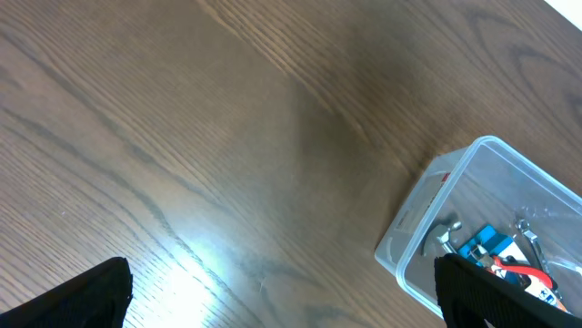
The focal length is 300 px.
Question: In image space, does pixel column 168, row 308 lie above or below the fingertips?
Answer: Below.

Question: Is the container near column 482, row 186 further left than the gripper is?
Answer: No.

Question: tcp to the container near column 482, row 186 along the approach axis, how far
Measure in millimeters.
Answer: 278

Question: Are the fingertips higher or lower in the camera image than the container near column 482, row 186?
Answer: Lower.

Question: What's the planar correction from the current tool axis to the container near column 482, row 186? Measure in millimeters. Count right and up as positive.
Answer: (260, -132)

